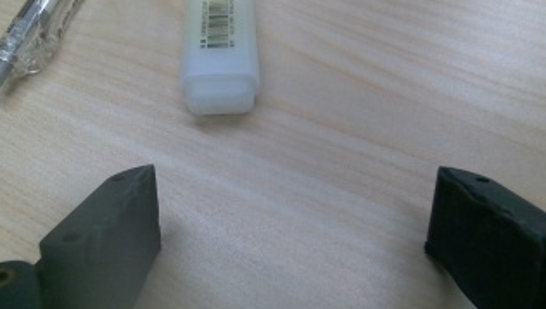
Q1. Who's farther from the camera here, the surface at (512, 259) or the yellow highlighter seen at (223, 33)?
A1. The yellow highlighter seen at (223, 33) is farther.

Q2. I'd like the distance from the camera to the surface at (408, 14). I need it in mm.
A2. The surface at (408, 14) sits about 153 mm away.

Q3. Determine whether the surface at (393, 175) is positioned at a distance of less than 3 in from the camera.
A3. no

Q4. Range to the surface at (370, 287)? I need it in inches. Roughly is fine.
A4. About 4 in.

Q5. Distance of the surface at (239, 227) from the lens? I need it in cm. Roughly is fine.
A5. 11 cm from the camera.

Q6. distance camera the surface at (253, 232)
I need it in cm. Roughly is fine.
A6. Maybe 10 cm.

